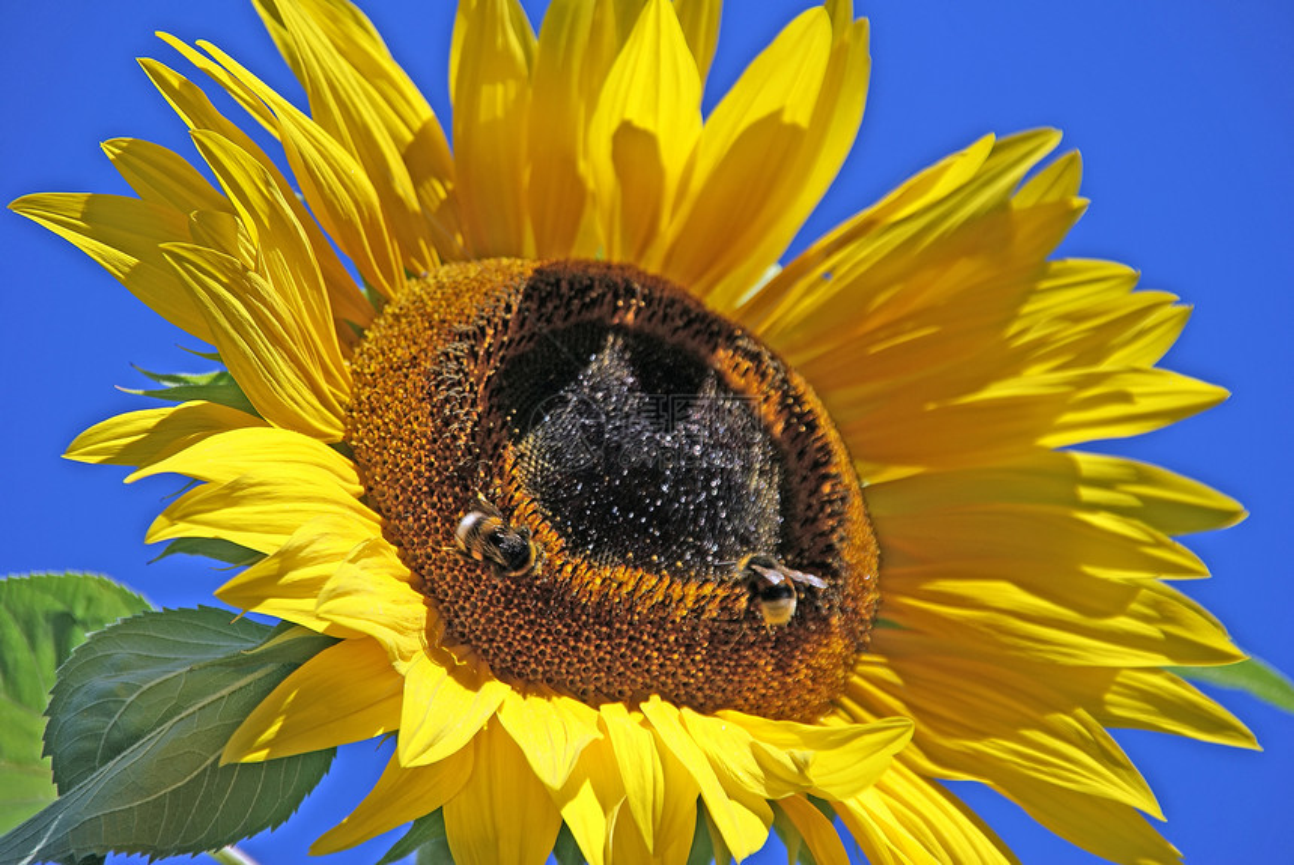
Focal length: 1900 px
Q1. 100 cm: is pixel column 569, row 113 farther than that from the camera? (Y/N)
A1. N

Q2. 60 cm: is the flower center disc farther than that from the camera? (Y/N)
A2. N

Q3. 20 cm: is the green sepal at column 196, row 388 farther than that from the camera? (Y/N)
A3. Y

